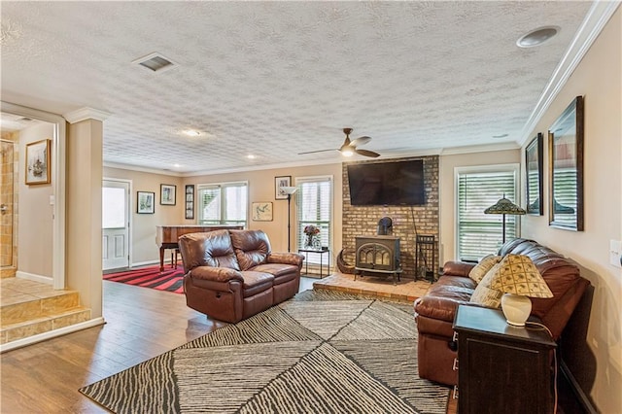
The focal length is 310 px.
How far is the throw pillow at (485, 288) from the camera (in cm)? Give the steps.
Endpoints: (497, 263), (497, 308)
Physical span ≈ 33.4 cm
Apparent span = 308 − 263 = 45 px
Depth = focal length × physical span ÷ apparent span = 310 × 33.4 ÷ 45 = 230.1 cm
